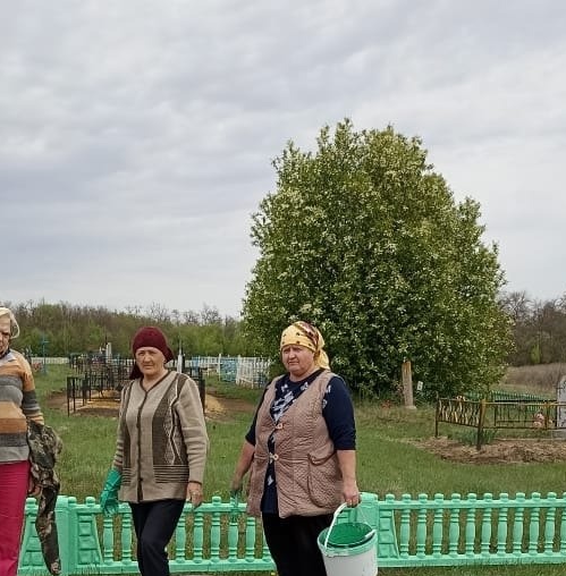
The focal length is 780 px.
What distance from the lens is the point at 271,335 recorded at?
2740cm

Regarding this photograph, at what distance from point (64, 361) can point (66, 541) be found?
178ft

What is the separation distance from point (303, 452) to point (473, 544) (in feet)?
8.18

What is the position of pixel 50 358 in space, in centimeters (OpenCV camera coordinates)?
(-1754, 533, 5703)

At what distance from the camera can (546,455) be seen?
14915 mm

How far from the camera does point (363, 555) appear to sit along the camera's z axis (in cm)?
421

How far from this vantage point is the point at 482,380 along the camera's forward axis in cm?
2947

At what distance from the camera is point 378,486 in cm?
1030

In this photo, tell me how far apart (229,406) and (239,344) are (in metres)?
30.1

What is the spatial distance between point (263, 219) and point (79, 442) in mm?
18270

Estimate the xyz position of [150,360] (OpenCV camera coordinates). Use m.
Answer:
(-0.73, 0.40, 4.23)

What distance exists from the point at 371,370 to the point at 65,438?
47.0 feet

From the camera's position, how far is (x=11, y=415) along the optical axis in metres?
3.99

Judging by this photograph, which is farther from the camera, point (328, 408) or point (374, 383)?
point (374, 383)

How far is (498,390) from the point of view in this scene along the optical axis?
3704 centimetres

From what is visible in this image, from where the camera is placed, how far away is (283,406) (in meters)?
4.43

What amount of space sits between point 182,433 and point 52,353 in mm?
58103

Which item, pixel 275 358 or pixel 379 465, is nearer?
pixel 379 465

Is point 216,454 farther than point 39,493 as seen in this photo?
Yes

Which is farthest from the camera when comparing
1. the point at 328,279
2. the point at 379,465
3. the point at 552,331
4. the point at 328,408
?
the point at 552,331

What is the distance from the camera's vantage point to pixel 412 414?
23246 millimetres

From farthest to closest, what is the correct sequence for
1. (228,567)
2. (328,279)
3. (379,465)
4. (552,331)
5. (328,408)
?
(552,331), (328,279), (379,465), (228,567), (328,408)

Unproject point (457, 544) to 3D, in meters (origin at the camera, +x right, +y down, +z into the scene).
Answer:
(1.35, 2.00, 6.05)
